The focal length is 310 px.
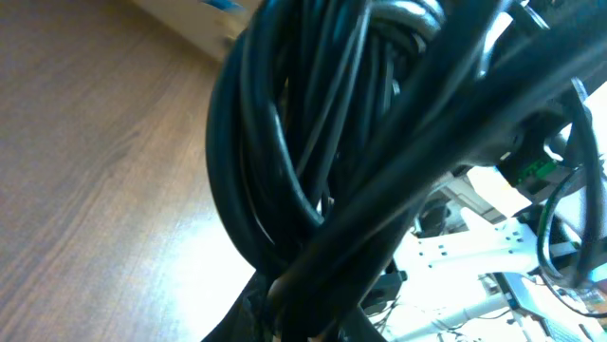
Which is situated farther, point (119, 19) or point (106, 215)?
point (119, 19)

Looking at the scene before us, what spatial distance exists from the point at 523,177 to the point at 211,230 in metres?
0.391

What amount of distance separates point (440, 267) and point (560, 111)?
0.831 feet

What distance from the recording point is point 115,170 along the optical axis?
0.414m

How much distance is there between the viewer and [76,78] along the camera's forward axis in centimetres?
46.2

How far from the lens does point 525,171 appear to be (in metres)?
0.233

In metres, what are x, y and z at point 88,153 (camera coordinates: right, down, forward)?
(-0.286, -0.024, 0.405)

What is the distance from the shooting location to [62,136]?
1.295 feet

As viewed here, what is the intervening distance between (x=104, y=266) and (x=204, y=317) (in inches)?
5.10

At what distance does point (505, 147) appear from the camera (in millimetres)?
227

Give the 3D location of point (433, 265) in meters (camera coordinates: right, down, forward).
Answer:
(0.169, 0.123, 0.401)

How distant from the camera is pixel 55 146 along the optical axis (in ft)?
1.250

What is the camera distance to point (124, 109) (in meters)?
0.487

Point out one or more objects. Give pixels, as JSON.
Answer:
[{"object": "cables", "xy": [285, 161]}]

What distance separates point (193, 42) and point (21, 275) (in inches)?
24.62

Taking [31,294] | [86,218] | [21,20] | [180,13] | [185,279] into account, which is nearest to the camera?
[31,294]

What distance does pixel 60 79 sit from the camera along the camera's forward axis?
0.442 metres

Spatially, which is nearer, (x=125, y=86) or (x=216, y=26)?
(x=125, y=86)
